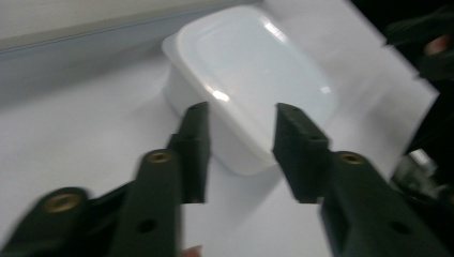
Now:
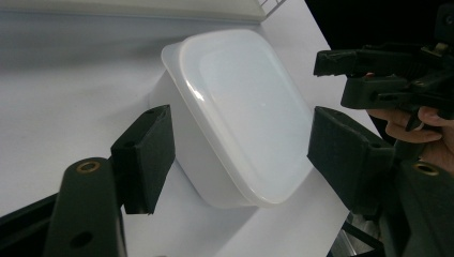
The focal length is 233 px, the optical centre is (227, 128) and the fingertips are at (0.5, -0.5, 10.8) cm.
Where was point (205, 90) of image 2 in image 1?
[208, 71]
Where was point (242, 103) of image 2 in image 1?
[246, 75]
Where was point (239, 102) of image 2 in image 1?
[243, 75]
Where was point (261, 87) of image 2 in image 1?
[264, 57]
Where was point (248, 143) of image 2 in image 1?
[256, 110]
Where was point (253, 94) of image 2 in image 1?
[256, 65]
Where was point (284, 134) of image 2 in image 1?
[294, 95]
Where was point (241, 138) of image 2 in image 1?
[249, 106]
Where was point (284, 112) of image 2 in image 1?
[291, 76]
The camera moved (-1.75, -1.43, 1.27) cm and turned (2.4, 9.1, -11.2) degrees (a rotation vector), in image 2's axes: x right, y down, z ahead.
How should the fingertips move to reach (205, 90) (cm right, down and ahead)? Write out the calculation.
Match in image 1: (208, 71)
Lens distortion: small
Without the rotation = (208, 71) rotated by (-2.4, -9.1, 11.2) degrees = (181, 74)
Disparity in x = 181 - 205 = -24 px
Pixels from centre = 181 - 227 = -46 px
Depth = (focal length * move right - pixels from centre * move ahead) / disparity = (233 * (-1.75) - (-46) * 1.27) / (-24) = (-407.75 - (-58.42)) / (-24) = -349.33 / (-24) = 14.6 cm
Right of the camera = (x - centre x) * depth / focal length = (205 - 227) * 14.6 / 233 = -1.4 cm
Down from the camera = (y - centre y) * depth / focal length = (90 - 128) * 14.6 / 233 = -2.4 cm
From the fingertips = (right, down, depth) - fingertips = (-1.4, -2.4, 14.6) - (0.5, -0.5, 10.8) = (-1.9, -1.9, 3.8) cm
Between the fingers? no
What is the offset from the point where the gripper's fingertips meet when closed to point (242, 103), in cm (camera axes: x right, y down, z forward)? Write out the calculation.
Match in image 1: (246, 75)
Lens distortion: small
Without the rotation = (246, 75) rotated by (-2.4, -9.1, 11.2) degrees = (218, 86)
Disparity in x = 218 - 242 = -24 px
Pixels from centre = 218 - 227 = -9 px
Depth = (focal length * move right - pixels from centre * move ahead) / disparity = (233 * (-1.75) - (-9) * 1.27) / (-24) = (-407.75 - (-11.43)) / (-24) = -396.32 / (-24) = 16.5 cm
Right of the camera = (x - centre x) * depth / focal length = (242 - 227) * 16.5 / 233 = 1.1 cm
Down from the camera = (y - centre y) * depth / focal length = (103 - 128) * 16.5 / 233 = -1.8 cm
From the fingertips = (right, down, depth) - fingertips = (1.1, -1.8, 16.5) - (0.5, -0.5, 10.8) = (0.6, -1.3, 5.7) cm
Between the fingers? no
